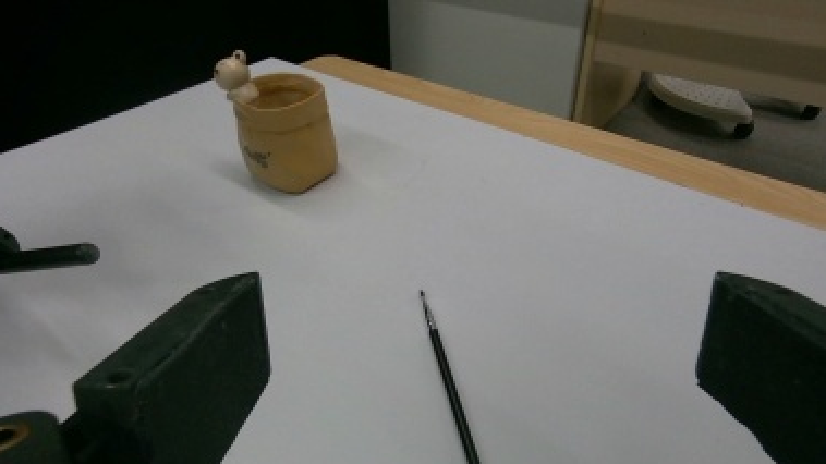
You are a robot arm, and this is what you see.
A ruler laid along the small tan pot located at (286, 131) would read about 10.9 cm.
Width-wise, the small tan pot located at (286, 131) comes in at 7.6 cm.
